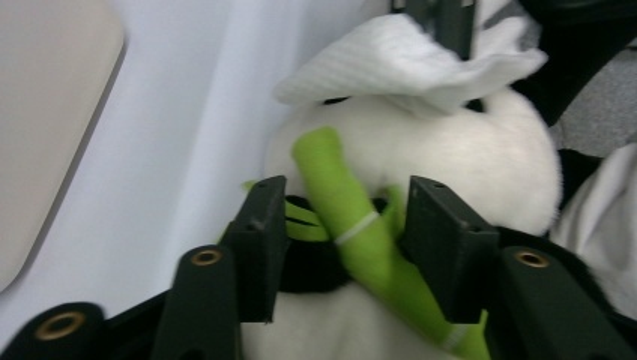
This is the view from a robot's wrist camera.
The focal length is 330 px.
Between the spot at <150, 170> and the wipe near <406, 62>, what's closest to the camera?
wipe near <406, 62>
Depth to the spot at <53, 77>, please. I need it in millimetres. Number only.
213
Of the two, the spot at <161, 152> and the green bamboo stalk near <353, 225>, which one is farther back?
spot at <161, 152>
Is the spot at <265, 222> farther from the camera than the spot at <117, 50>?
no
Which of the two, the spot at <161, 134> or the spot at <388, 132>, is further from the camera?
spot at <161, 134>
